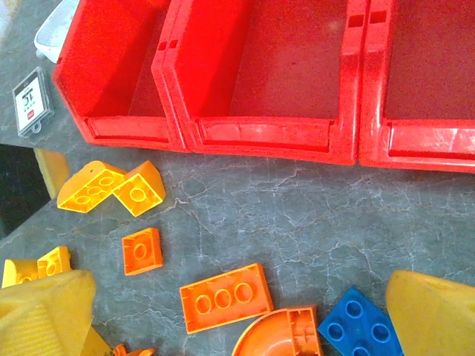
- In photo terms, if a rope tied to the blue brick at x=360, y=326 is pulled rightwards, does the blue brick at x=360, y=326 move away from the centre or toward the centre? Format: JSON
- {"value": "away from the centre"}
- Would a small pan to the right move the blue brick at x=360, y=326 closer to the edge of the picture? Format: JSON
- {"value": "no"}
